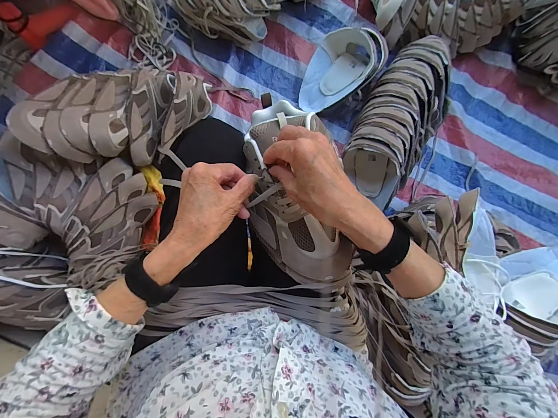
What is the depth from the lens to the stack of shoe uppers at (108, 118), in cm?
59.5
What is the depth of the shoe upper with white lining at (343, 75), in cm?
74.8
